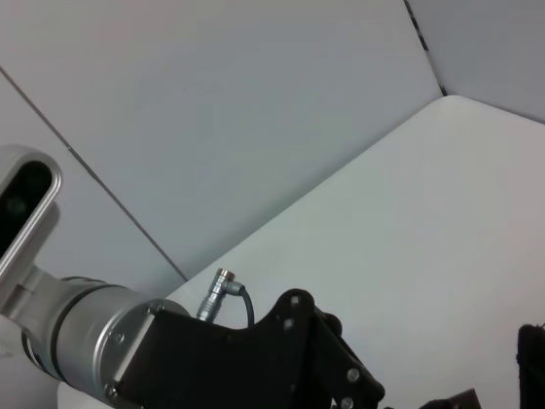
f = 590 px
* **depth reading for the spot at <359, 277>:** 56.5 cm.
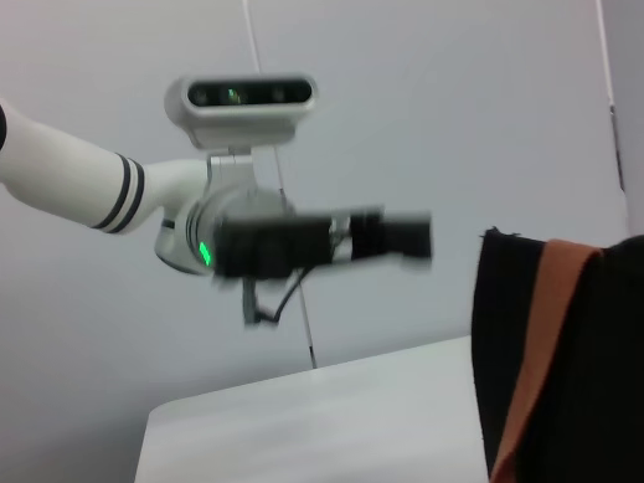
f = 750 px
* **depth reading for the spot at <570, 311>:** 31.1 cm.
